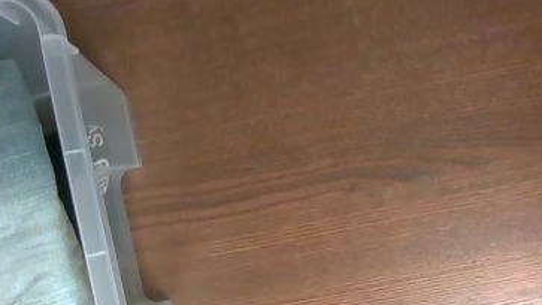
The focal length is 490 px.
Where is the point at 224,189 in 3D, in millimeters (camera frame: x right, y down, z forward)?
(-35, 28, 370)

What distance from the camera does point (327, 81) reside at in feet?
1.215

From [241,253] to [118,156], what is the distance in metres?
0.114

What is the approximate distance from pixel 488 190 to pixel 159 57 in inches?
10.66

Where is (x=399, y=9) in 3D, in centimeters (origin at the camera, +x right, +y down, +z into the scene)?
(9.8, -10.8, 37.0)

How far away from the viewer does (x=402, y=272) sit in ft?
1.167

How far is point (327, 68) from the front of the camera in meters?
0.371

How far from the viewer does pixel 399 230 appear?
358 mm

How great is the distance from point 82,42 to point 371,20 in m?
0.223

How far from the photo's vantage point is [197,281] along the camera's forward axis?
367 millimetres

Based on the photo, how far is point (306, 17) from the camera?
375mm

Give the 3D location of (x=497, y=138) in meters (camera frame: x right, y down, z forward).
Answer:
(0.171, -0.011, 0.358)

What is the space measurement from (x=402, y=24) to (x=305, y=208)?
158 millimetres

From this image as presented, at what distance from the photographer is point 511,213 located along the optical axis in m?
0.353

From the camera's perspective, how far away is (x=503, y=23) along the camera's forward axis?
36.4 cm

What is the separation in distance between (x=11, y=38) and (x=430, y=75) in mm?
278

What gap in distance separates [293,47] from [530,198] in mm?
212

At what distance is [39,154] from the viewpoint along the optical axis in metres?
0.270
